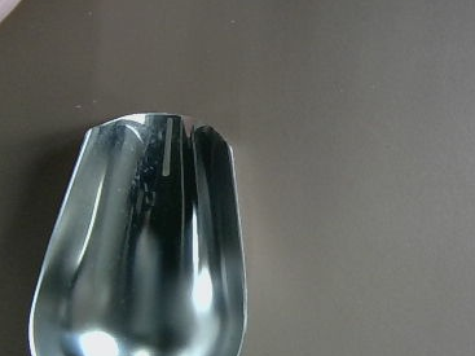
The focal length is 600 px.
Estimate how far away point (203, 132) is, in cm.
30.0
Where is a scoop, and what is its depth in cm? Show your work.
Location: (137, 313)
Edges: (34, 299), (245, 299)
Apparent size = 245 - 34 = 211 px
Actual size ≈ 9.8 cm
Depth = focal length * actual size / apparent size = 600 * 9.8 / 211 = 27.9 cm
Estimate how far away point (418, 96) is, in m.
0.319
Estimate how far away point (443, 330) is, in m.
0.330
